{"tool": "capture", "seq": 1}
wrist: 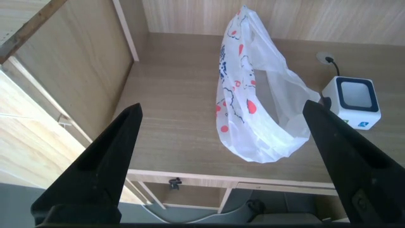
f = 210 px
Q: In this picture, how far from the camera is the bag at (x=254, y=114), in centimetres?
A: 38.9 cm
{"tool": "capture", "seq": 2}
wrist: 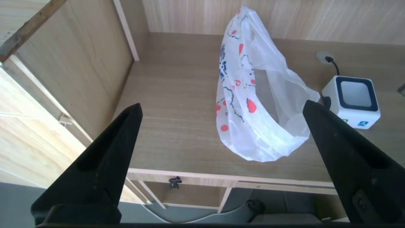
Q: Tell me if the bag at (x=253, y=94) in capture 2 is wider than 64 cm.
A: no
